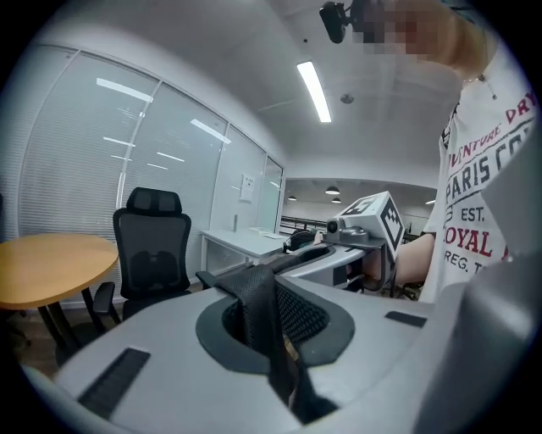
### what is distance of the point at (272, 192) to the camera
279.1 cm.

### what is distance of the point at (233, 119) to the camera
153.5 cm.

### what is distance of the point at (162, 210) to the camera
65.8 cm.

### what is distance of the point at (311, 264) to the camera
12.1 cm.

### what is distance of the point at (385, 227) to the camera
12.2 cm.

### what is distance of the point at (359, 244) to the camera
12.9 cm.

